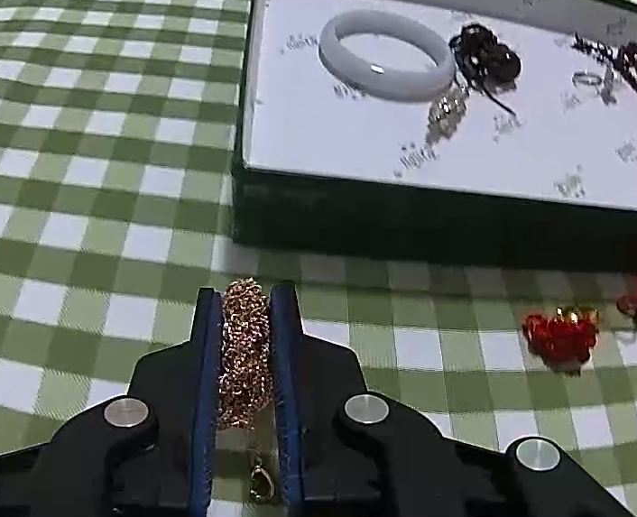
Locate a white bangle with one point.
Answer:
[385, 55]

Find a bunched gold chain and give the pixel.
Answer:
(245, 366)

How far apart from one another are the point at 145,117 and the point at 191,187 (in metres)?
0.044

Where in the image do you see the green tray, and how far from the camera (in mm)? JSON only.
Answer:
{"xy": [466, 226], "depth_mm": 172}

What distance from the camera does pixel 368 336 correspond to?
0.548 feet

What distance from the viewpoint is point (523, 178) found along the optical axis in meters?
0.224

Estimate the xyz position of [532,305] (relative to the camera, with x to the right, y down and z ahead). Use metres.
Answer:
(0.075, 0.018, 0.185)

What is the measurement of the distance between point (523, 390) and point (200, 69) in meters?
0.189

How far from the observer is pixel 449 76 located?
0.824ft

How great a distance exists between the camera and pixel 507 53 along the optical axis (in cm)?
26.2

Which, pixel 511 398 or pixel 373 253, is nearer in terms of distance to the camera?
pixel 511 398

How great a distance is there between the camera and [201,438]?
0.076 m

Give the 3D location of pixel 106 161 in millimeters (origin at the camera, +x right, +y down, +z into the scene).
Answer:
(-78, -35, 192)

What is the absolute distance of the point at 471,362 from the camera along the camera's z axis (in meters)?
0.167

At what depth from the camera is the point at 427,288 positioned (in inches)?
7.17

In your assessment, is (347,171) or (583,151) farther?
(583,151)

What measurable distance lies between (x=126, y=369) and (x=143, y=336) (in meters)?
0.012

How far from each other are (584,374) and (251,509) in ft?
0.375

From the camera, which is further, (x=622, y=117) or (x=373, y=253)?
(x=622, y=117)

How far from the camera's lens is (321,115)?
0.227 m
